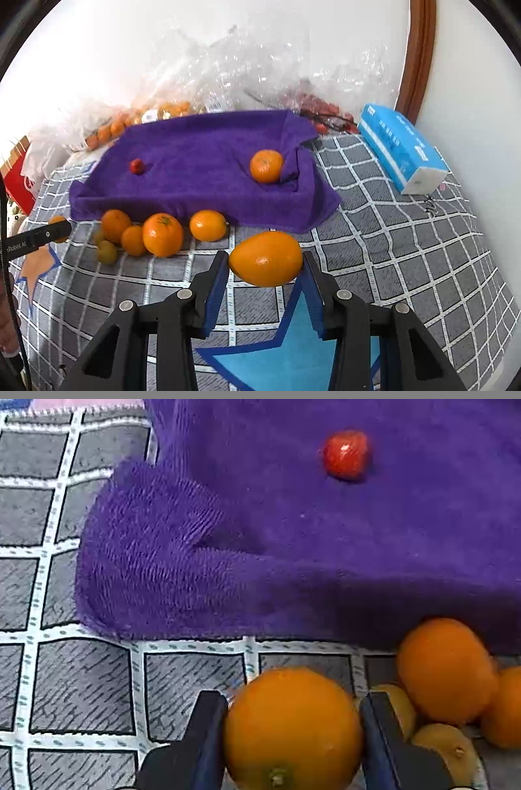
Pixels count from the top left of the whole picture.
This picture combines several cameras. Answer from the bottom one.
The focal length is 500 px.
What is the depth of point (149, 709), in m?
0.16
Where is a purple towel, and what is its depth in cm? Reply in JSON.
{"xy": [422, 471], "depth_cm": 26.7}
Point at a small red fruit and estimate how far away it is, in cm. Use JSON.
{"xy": [347, 455], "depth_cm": 23.0}
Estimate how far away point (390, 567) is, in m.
0.22
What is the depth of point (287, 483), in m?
0.23
